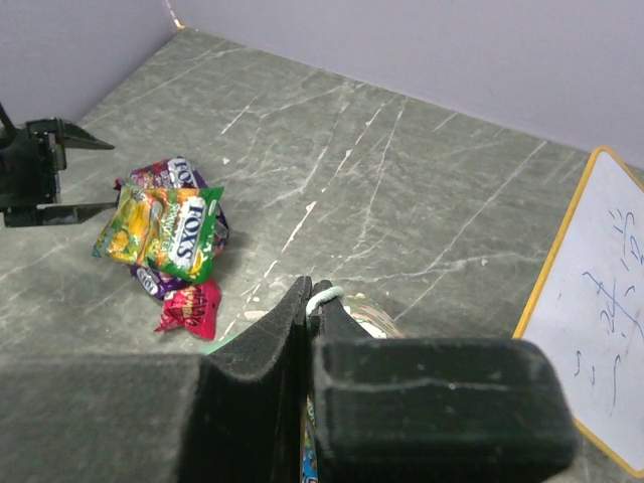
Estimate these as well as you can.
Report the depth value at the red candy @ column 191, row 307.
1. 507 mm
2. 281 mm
1

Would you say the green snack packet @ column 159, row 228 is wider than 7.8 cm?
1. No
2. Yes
2

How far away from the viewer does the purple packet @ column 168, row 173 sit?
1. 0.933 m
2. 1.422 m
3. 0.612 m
3

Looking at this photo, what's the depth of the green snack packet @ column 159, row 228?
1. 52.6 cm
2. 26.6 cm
1

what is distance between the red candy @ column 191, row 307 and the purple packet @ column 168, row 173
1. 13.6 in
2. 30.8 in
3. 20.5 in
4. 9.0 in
4

